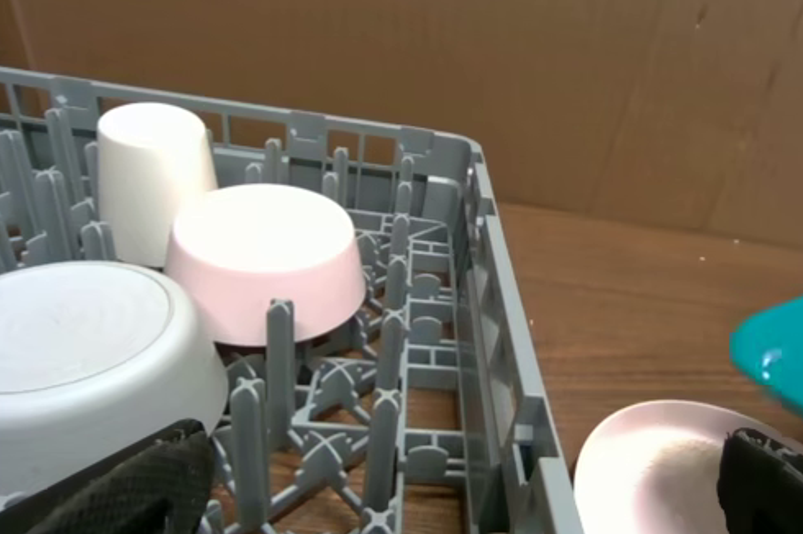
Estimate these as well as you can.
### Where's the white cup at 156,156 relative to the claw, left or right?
left

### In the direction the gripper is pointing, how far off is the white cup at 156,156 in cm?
22.7cm

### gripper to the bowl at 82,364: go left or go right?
left

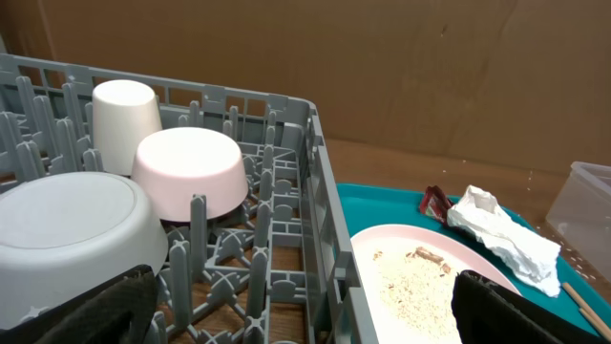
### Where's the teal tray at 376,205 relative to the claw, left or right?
right

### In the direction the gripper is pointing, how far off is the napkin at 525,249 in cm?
21.6cm

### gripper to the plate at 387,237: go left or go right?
right

